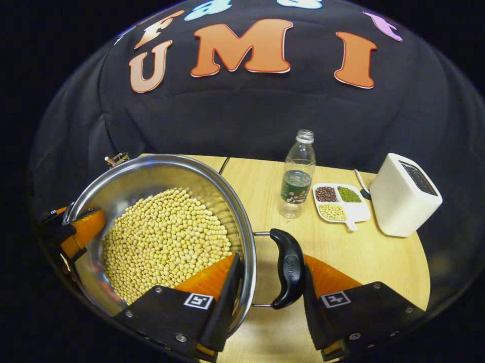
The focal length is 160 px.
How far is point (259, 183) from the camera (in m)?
0.42
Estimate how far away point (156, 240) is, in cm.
14.4
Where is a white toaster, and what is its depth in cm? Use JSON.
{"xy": [395, 200], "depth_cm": 25.5}
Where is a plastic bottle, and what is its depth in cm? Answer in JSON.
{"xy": [300, 158], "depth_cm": 22.5}
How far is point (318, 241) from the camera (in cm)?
27.7
